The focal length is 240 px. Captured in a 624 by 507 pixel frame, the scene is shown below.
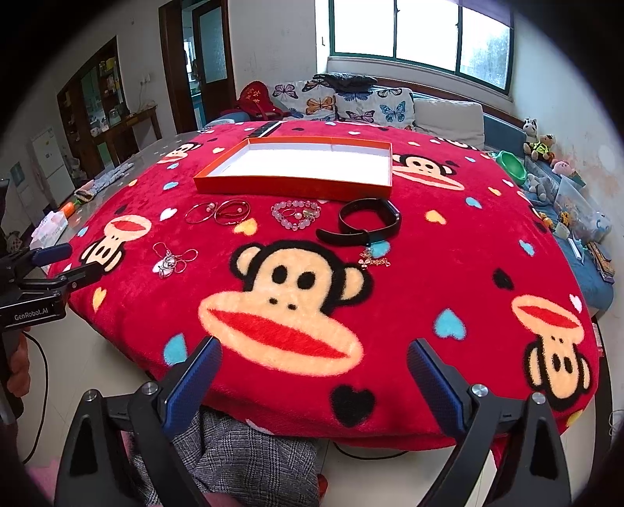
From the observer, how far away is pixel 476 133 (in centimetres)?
129.5

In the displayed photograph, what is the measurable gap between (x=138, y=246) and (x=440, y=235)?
14.42 inches

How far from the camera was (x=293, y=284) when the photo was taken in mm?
199

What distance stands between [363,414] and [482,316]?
13.1 centimetres

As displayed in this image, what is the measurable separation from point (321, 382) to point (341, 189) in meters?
0.211

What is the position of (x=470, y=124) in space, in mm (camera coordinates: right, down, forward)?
(1198, -1098, 1278)

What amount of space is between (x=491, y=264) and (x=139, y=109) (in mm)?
3280

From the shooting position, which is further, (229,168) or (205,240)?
(229,168)

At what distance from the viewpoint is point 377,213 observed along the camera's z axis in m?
0.266

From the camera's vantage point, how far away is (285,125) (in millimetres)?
591

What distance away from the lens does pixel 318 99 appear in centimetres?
148.9

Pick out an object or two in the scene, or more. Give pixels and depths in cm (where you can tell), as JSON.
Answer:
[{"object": "silver necklace", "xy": [172, 261]}, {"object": "pink bead bracelet", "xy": [296, 215]}, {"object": "small gold chain", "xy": [373, 261]}, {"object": "empty orange tray", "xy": [289, 183], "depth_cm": 28.0}, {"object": "black wristband", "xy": [363, 222], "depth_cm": 25.5}]

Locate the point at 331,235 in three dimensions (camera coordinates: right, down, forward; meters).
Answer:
(0.017, -0.032, 0.223)

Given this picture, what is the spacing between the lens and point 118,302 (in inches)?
7.40

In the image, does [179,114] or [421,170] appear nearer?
[421,170]

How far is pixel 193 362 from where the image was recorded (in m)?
0.085

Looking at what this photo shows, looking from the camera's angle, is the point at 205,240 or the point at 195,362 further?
the point at 205,240

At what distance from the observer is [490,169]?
412 mm
